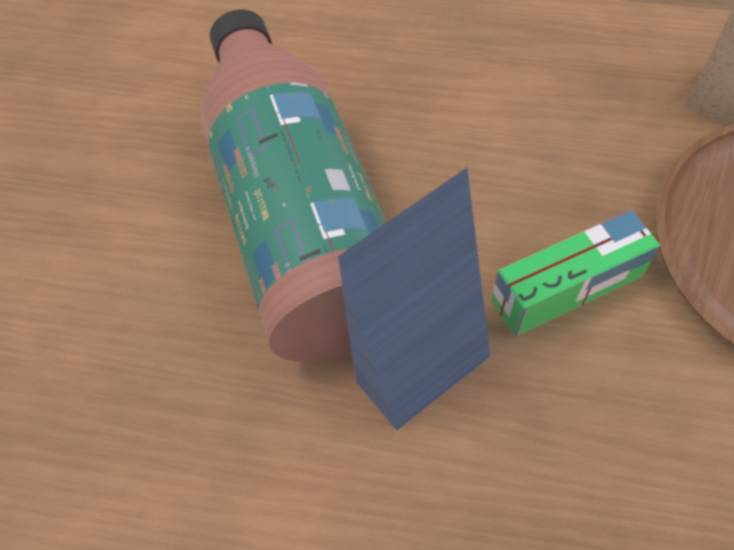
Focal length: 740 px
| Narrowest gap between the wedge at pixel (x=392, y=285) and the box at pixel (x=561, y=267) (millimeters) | 14 |
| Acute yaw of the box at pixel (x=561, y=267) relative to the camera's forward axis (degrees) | 69 |
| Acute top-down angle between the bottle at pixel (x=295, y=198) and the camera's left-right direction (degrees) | 71 |
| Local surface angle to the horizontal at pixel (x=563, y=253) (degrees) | 0 |
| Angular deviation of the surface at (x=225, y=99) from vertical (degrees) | 55 |
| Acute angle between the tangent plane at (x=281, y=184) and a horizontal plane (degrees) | 13 |
